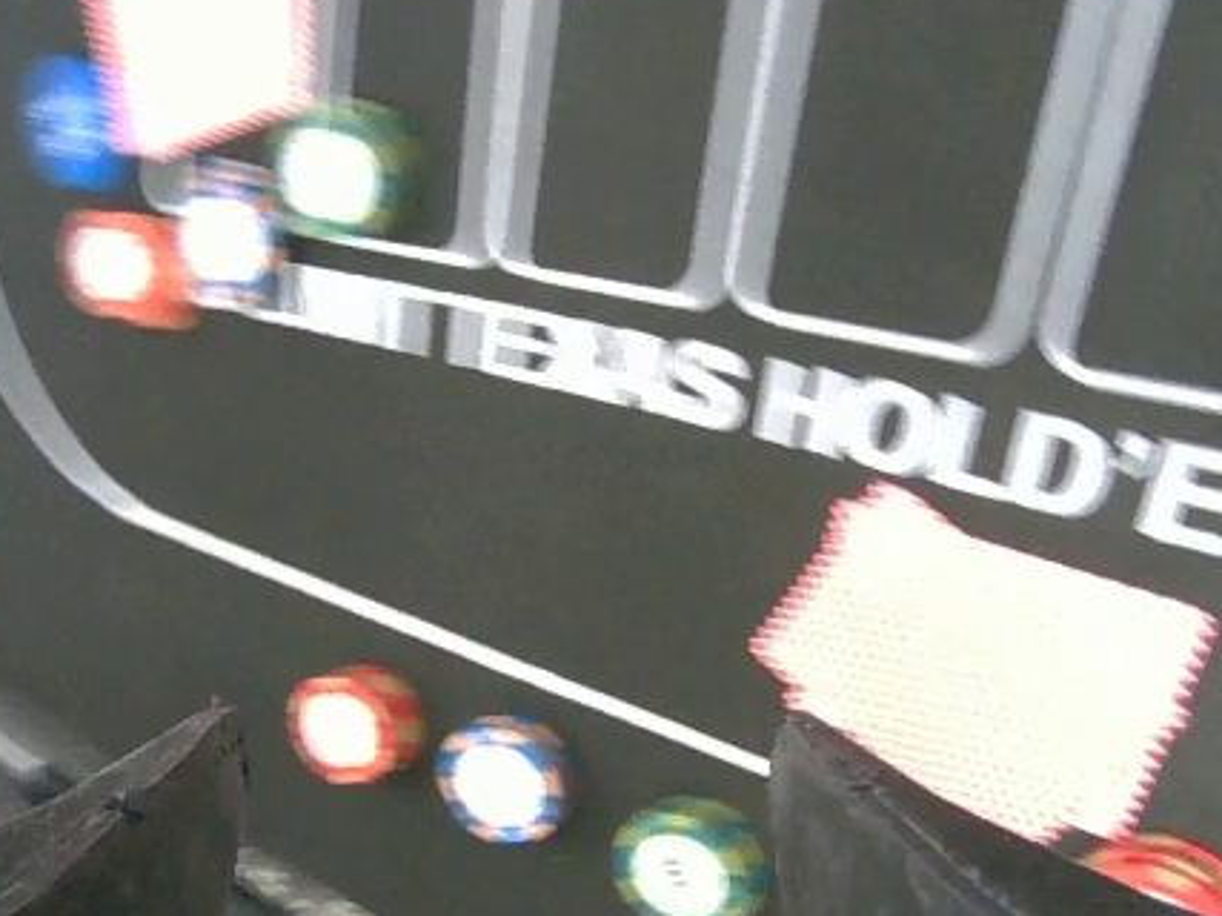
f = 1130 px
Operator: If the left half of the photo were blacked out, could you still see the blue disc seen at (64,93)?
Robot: no
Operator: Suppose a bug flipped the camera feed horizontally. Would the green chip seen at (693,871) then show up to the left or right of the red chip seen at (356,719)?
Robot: left
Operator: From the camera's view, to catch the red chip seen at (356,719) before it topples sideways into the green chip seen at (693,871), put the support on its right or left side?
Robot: right
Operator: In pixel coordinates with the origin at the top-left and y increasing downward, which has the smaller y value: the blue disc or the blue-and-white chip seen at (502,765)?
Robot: the blue disc
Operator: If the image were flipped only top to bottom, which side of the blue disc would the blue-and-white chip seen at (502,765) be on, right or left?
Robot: right
